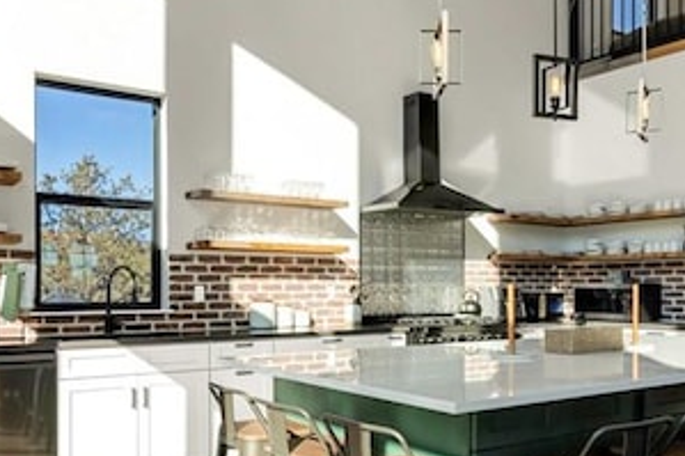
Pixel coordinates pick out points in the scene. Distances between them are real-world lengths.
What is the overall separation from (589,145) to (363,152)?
247 cm

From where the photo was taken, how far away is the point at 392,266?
644 centimetres

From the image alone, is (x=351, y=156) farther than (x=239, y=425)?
Yes

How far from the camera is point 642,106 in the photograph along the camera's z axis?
4.19 meters

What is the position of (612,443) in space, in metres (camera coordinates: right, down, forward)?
(0.94, 0.75, 2.71)

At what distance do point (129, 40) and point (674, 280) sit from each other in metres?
4.81

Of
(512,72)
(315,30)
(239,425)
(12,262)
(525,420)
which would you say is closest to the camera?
(525,420)

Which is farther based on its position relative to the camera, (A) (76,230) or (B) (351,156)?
(B) (351,156)

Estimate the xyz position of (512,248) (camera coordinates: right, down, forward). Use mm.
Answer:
(1546, 198, 7214)

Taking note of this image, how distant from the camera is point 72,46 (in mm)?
5086

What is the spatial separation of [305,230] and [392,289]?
0.94 metres

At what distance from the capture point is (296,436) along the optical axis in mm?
2708

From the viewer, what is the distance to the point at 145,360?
15.2 ft

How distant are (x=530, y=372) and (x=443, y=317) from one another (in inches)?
152

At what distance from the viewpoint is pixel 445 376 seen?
258cm

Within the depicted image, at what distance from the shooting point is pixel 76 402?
14.3ft

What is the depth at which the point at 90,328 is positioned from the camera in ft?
16.4

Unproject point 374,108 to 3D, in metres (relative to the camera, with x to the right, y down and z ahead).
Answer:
(0.26, -0.95, 6.45)

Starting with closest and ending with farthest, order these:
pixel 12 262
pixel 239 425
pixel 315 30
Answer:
pixel 239 425
pixel 12 262
pixel 315 30

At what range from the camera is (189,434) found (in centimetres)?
476

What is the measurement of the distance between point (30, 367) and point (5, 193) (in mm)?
1224

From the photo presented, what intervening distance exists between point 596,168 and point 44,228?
4961 mm

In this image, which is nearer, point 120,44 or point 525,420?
point 525,420
